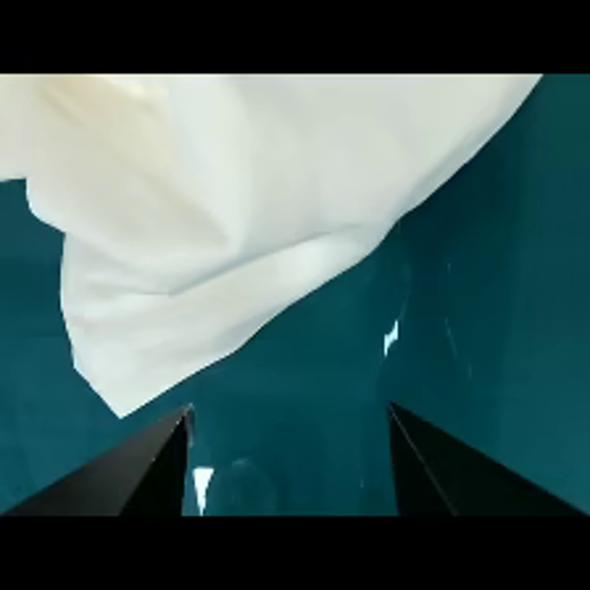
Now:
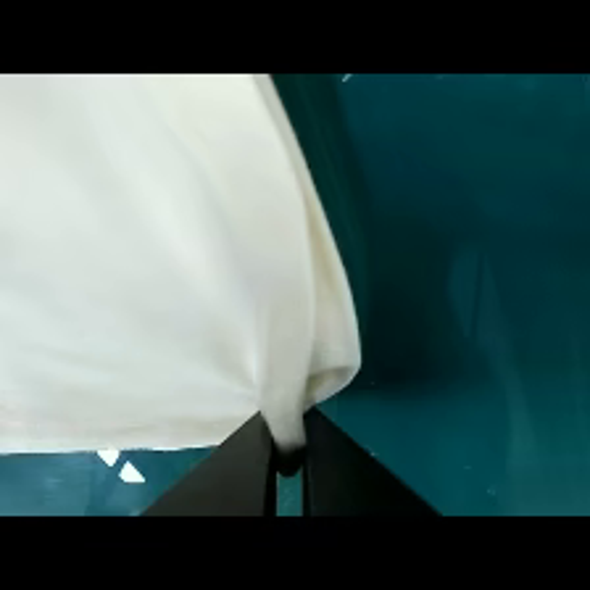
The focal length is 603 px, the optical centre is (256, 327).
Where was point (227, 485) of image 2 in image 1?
on the gripper
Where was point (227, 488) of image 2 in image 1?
on the gripper
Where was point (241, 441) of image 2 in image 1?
on the gripper
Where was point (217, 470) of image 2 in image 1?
on the gripper
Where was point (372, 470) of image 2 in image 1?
on the gripper
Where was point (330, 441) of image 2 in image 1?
on the gripper
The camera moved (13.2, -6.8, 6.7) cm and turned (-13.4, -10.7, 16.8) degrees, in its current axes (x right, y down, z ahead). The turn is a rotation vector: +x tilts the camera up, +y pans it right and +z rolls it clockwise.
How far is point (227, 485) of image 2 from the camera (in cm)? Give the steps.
In image 1: it moves with the camera, so can't triangulate
Estimated depth ≈ 11.7 cm
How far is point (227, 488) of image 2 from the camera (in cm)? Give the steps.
In image 1: it moves with the camera, so can't triangulate
Estimated depth ≈ 11.5 cm
